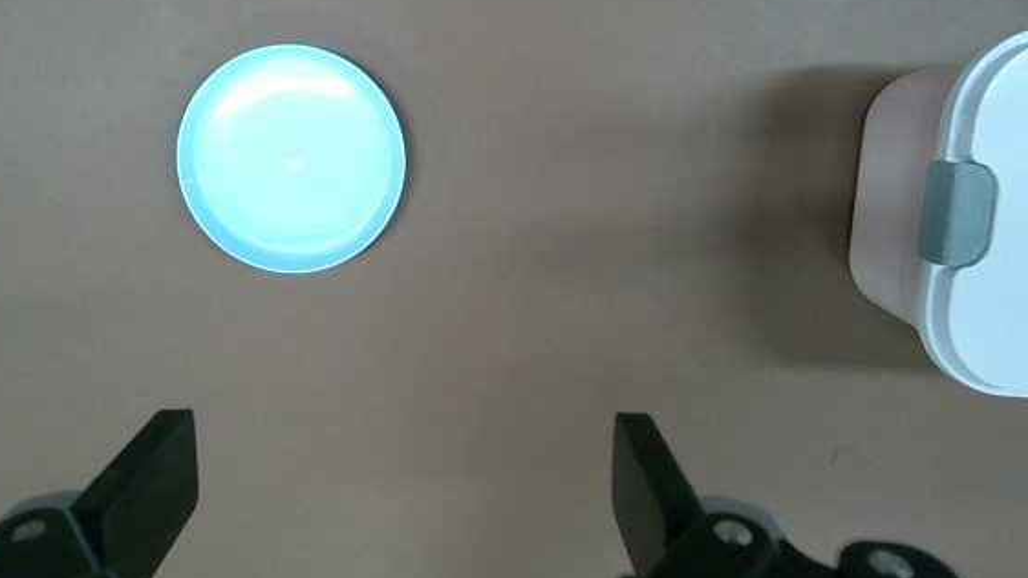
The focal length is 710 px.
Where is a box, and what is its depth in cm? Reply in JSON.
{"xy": [983, 214], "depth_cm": 43.7}
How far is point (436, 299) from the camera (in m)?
0.61
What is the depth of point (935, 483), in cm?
62.4
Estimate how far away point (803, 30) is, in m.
0.58
